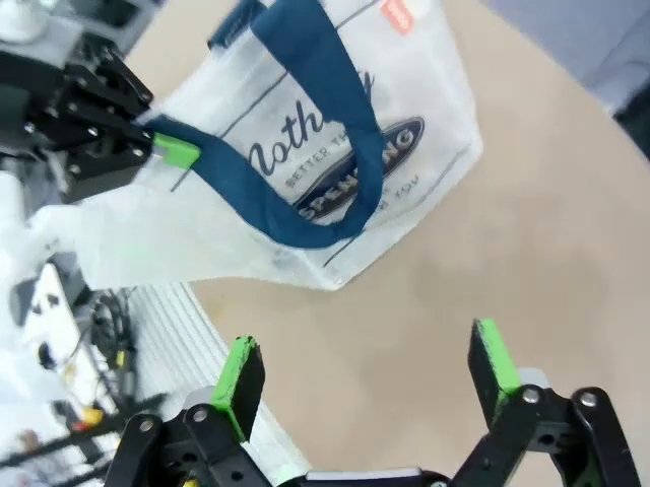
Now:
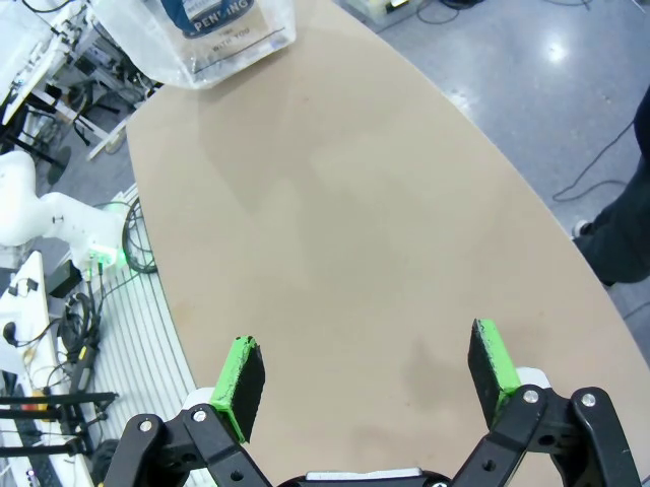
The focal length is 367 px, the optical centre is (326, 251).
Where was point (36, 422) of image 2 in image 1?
[95, 441]
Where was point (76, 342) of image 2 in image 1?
[112, 347]
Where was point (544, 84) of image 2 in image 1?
out of view
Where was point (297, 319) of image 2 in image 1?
[347, 298]
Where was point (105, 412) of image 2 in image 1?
[159, 412]
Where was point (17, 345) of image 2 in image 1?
[55, 366]
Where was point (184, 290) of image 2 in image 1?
[211, 283]
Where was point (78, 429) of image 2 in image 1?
hidden
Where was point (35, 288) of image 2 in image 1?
[57, 302]
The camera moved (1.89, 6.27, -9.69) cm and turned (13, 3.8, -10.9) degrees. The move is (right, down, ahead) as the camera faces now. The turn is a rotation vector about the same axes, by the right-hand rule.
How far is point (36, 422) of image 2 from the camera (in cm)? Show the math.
Same point in image 1: (95, 441)
Lens distortion: too large to triangulate
Depth by eye ≈ 69.8 cm
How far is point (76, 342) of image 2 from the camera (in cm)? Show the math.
Same point in image 1: (112, 347)
Lens distortion: too large to triangulate
Depth by eye ≈ 79.3 cm
